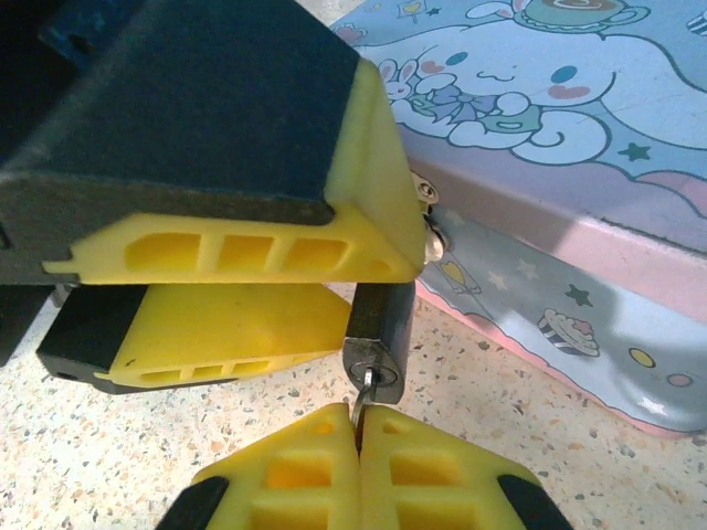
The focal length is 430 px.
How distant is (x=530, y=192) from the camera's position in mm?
90

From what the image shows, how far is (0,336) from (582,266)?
4.84 inches

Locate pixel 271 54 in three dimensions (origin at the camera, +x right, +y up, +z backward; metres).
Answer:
(-0.013, 0.032, -0.065)

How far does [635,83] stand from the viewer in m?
0.102

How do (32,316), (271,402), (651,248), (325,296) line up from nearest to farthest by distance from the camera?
(651,248)
(32,316)
(325,296)
(271,402)

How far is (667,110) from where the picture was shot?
9.3 centimetres

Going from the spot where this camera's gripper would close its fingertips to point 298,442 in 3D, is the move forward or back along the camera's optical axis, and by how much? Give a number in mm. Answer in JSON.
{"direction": "back", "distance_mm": 19}

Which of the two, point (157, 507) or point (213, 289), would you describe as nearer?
point (213, 289)

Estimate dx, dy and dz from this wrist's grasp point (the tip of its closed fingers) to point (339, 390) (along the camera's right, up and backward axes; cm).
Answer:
(-0.7, -0.9, -6.2)

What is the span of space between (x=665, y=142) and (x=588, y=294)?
1.37 inches

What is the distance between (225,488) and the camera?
61 millimetres

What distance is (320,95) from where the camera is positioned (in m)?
0.066

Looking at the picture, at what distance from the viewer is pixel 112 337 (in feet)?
0.341

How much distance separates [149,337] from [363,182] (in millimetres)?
74

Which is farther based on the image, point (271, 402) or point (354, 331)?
point (271, 402)

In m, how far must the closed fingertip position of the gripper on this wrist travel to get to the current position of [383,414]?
0.011

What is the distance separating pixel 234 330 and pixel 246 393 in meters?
0.060

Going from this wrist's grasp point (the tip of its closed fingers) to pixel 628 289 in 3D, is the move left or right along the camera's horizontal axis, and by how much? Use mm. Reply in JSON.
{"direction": "right", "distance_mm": 54}

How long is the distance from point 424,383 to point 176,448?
94 millimetres

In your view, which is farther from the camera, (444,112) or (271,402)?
(271,402)

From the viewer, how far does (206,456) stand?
153 millimetres

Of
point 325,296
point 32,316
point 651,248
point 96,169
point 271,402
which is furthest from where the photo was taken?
point 271,402

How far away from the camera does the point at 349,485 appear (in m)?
0.061

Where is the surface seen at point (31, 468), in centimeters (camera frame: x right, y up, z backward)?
(-12.9, -7.9, -17.0)

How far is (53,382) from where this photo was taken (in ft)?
0.647

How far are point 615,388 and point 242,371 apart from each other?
0.102m

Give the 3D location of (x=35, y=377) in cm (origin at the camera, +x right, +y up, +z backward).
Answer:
(-15.1, -5.1, -20.3)
